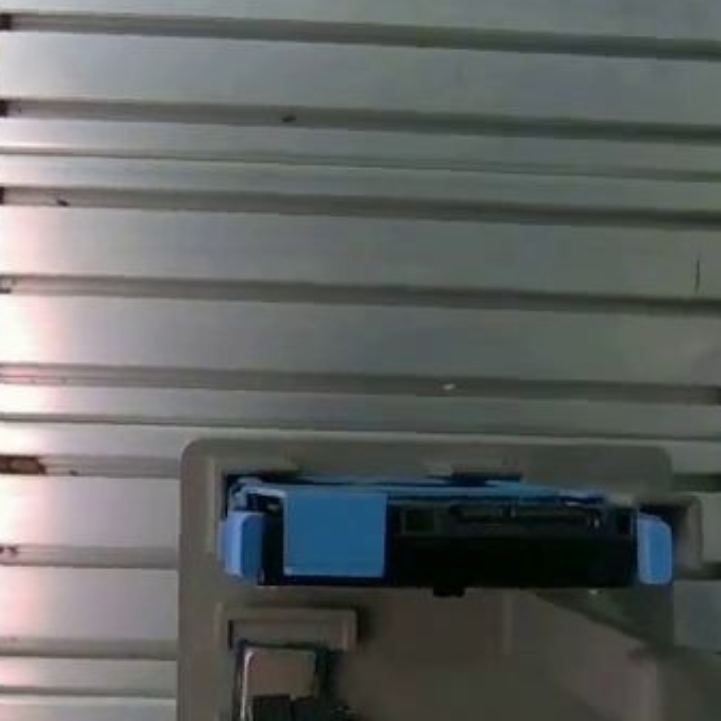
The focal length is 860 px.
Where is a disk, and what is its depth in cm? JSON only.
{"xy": [449, 537], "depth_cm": 22.3}
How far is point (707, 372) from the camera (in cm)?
38.5
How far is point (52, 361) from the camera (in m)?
0.378
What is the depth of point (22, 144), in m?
0.383
